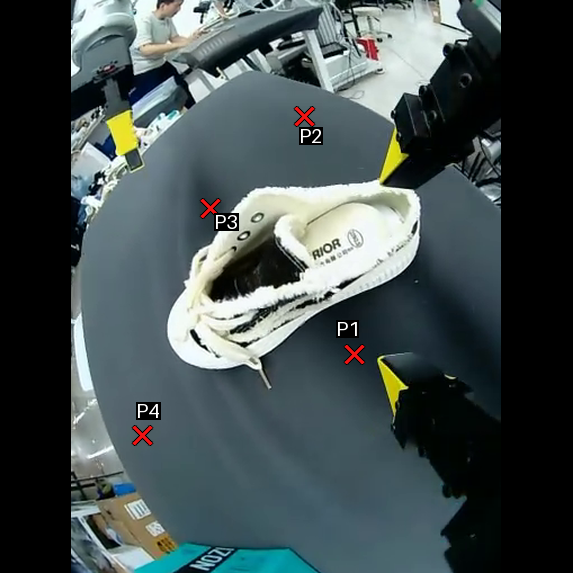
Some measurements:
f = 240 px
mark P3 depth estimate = 30 centimeters
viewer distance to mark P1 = 19 centimeters
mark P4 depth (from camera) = 27 centimeters
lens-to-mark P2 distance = 28 centimeters
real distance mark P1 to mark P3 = 25 centimeters
